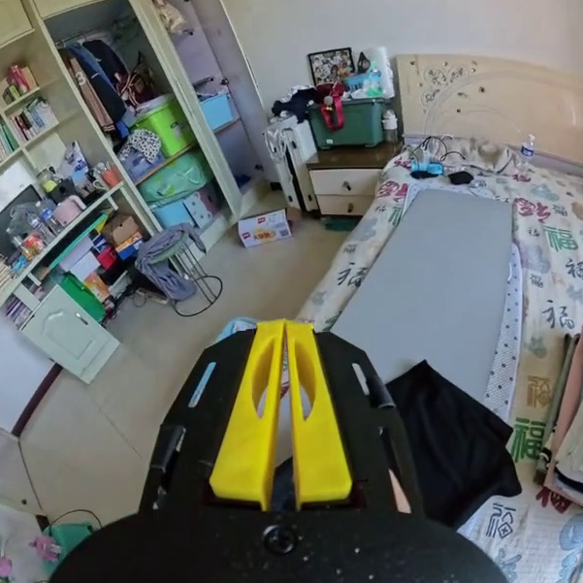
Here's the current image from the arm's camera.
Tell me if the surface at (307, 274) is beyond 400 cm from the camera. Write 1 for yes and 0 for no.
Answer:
0
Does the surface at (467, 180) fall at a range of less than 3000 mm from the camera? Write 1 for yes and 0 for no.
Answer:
1
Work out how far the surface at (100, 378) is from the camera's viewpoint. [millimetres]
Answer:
Approx. 1623 mm
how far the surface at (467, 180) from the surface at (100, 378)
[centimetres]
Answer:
Approx. 257.7 cm
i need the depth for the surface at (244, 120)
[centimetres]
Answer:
Approx. 224.2 cm
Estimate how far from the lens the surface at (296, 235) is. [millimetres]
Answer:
Approx. 2060 mm
